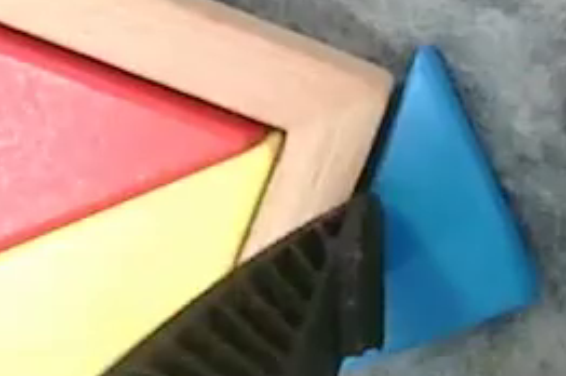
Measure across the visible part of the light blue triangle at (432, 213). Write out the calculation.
True size ≈ 1.7 cm
Endpoints: (381, 206), (520, 225)
Apparent size = sqrt((520 - 381)^2 + (225 - 206)^2) = 140 px
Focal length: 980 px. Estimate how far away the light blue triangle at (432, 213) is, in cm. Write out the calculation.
Distance = focal length * true size / apparent size = 980 * 1.7 / 140 = 11.9 cm
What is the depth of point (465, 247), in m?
0.121
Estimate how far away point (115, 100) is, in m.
0.114
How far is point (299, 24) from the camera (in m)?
0.122
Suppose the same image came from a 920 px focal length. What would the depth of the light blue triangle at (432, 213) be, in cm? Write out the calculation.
Distance = focal length * true size / apparent size = 920 * 1.7 / 140 = 11.2 cm
